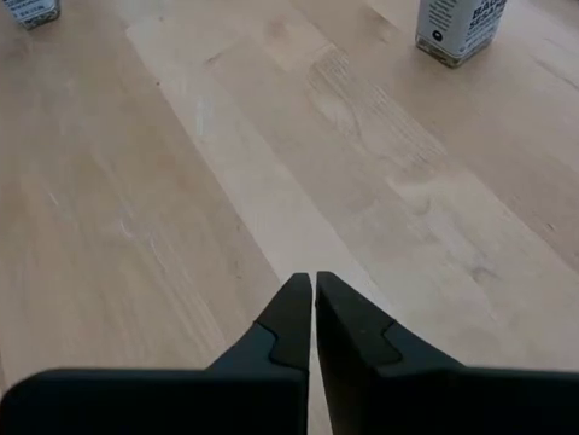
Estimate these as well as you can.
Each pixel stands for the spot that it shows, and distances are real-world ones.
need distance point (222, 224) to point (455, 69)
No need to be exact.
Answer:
It comes to 8in.
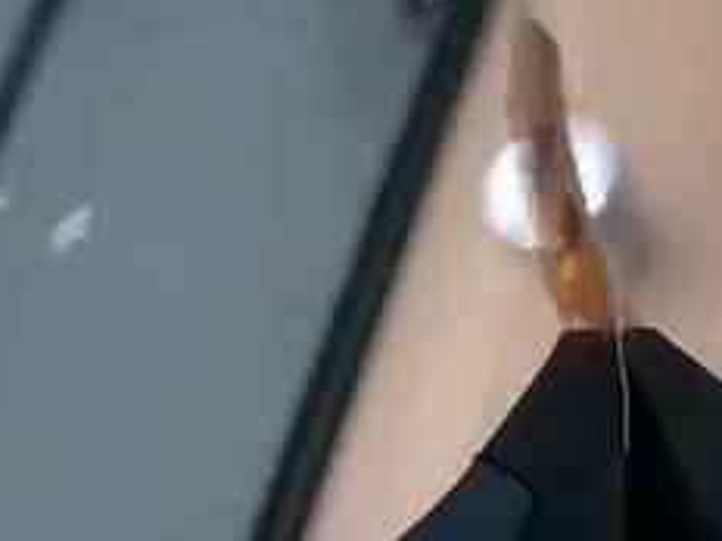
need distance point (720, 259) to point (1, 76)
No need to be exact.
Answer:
It comes to 62in.
